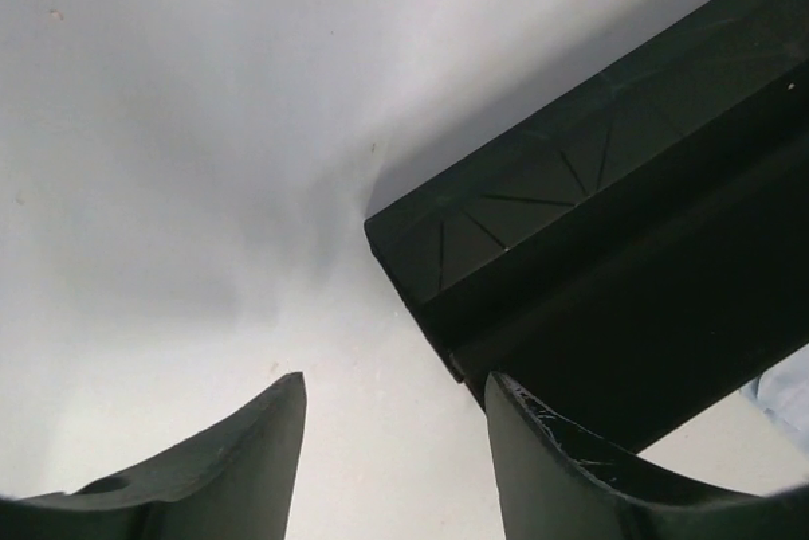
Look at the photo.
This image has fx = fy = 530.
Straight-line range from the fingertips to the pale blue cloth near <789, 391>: 20.4 cm.
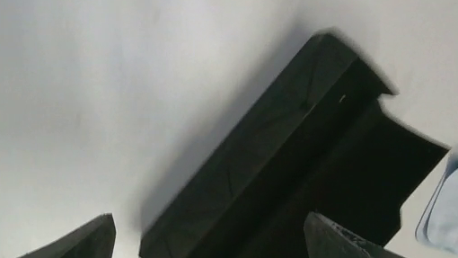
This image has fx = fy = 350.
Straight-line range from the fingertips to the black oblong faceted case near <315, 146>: 9.3 cm.
